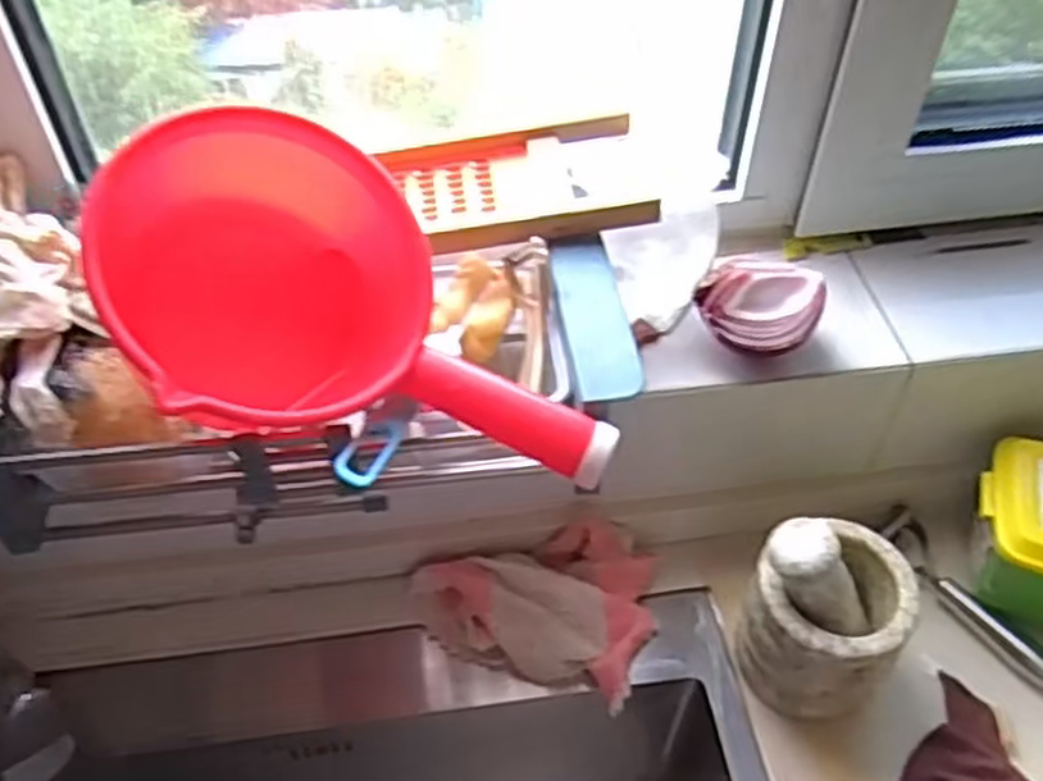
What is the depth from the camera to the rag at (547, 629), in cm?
70.8
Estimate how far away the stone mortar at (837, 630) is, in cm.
64.6
